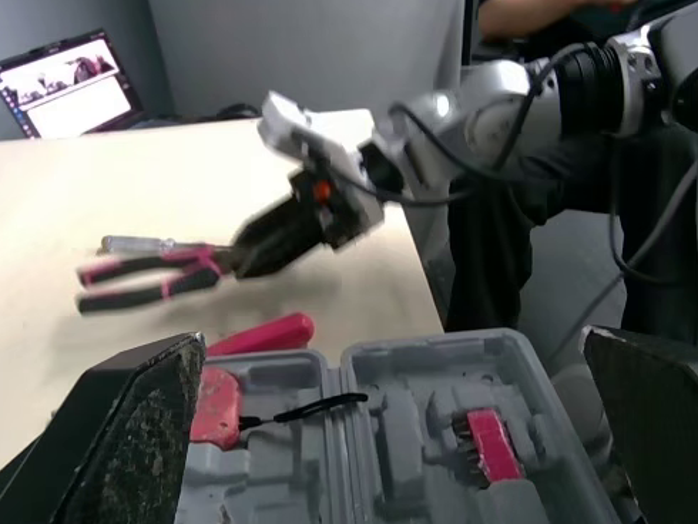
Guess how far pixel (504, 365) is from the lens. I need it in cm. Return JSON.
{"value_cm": 34.1}
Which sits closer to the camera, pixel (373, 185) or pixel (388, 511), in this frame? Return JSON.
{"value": "pixel (388, 511)"}
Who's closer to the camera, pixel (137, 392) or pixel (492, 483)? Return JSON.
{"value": "pixel (137, 392)"}
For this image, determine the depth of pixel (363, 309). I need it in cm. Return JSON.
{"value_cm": 40.8}
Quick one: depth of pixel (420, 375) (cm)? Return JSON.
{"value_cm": 33.5}
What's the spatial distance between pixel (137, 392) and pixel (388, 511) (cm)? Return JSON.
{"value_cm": 22.0}
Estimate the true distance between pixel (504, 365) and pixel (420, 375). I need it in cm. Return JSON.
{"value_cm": 5.3}
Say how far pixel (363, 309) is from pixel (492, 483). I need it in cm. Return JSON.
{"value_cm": 17.1}
